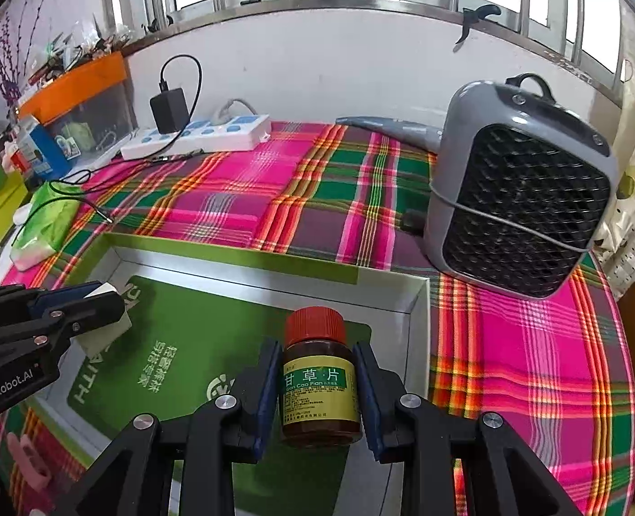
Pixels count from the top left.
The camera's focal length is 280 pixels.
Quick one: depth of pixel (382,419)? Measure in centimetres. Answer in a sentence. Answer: I'd estimate 7.0 cm.
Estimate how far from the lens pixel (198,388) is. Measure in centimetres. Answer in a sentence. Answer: It's roughly 13.1 cm from the lens.
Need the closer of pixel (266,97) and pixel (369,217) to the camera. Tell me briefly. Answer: Pixel (369,217), by the look of it.
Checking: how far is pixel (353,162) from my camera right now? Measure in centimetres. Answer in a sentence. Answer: That's 29.6 cm.
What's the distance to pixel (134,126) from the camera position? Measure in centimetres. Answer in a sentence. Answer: I'd estimate 51.6 cm.
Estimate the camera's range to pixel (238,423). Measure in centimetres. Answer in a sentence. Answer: The camera is 6.9 cm from pixel (238,423).
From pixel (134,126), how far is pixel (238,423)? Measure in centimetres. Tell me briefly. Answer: About 72.3 cm.
